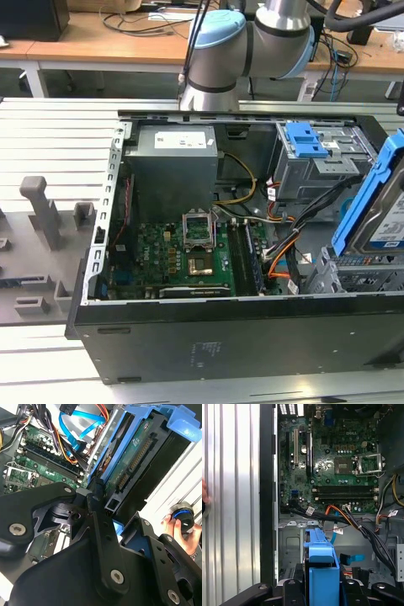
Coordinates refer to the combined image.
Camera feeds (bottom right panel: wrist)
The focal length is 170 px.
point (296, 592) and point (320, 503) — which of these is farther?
point (320, 503)

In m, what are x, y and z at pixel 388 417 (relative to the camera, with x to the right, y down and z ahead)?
(0.191, -0.195, 0.365)

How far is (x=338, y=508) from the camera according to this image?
1.209ft

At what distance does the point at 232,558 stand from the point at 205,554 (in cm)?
7.1

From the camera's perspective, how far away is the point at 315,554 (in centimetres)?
11.9

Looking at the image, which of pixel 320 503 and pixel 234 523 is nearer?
pixel 320 503

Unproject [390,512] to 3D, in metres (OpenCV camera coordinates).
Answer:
(0.214, 0.018, 0.403)

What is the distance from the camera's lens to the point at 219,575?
1.415ft

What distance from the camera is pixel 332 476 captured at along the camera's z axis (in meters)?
0.413

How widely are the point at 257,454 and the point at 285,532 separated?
21.8 centimetres

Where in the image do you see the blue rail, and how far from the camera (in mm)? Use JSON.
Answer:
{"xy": [324, 585], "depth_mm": 115}

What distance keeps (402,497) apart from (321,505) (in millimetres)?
205

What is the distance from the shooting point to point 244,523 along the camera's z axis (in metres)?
0.435

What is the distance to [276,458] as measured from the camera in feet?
0.876

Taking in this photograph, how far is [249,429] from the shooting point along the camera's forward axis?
1.462 ft

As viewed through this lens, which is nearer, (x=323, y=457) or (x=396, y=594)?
(x=396, y=594)

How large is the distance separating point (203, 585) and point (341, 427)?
536mm

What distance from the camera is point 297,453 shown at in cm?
40.6
